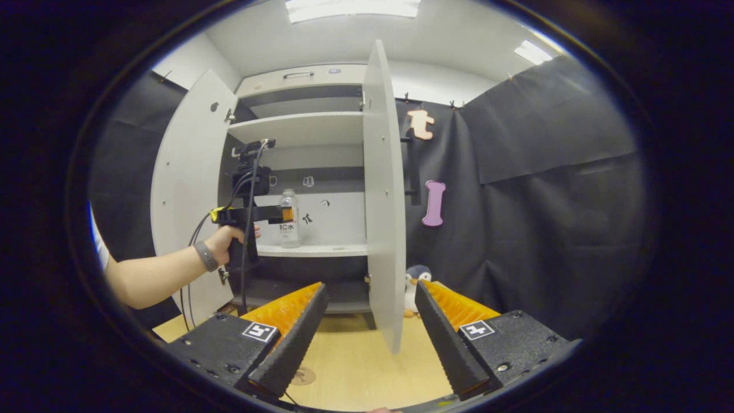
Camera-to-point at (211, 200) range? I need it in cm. around 41.4 centimeters
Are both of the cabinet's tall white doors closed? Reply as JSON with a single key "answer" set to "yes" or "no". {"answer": "no"}
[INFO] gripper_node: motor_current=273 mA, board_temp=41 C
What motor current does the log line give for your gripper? The log line gives a motor current of 273 mA.
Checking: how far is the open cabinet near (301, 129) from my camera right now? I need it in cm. around 56.1 centimeters
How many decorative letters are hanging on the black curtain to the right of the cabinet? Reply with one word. Two
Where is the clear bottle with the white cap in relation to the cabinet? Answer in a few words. On a shelf inside the cabinet
